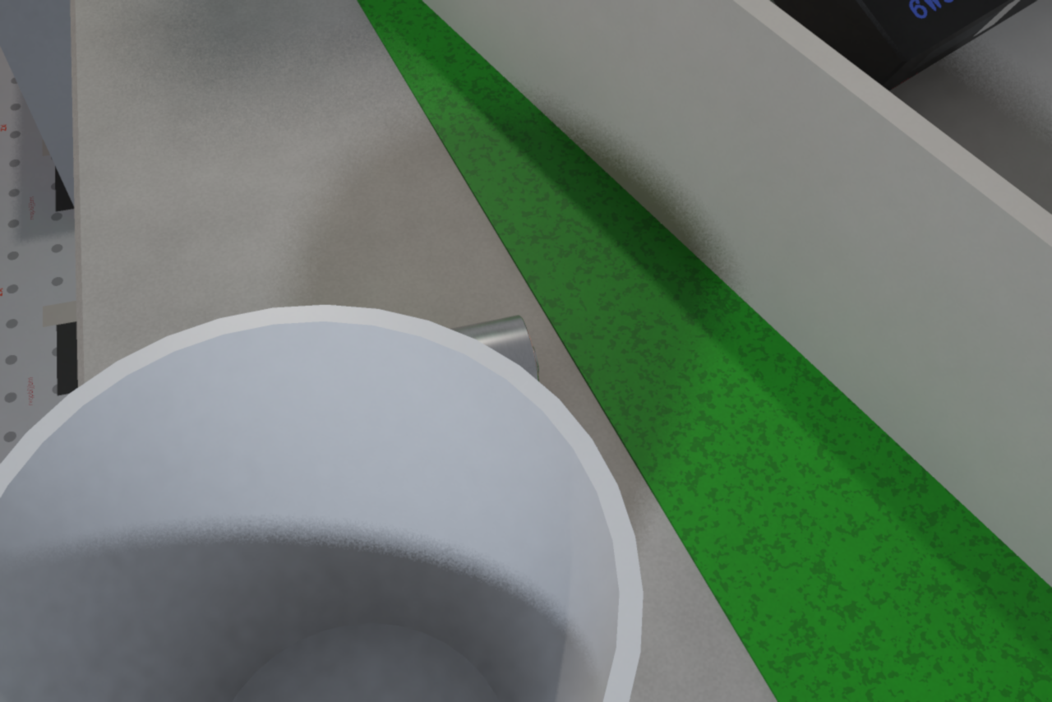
Which object has the greater depth, the point at column 676, row 233 or the point at column 403, row 377?
the point at column 676, row 233
Which object has the greater depth, the point at column 212, row 264 or the point at column 562, row 454?
the point at column 212, row 264
What is the distance between the point at column 676, row 233 and the point at column 562, row 454, measured point to point in cm? Round it.
about 14 centimeters
Quick one: depth of the point at column 149, row 523 in cm? Round it.
about 19 centimeters
From the camera, how far is the point at column 126, row 390 in cm? Round it.
about 17 centimeters
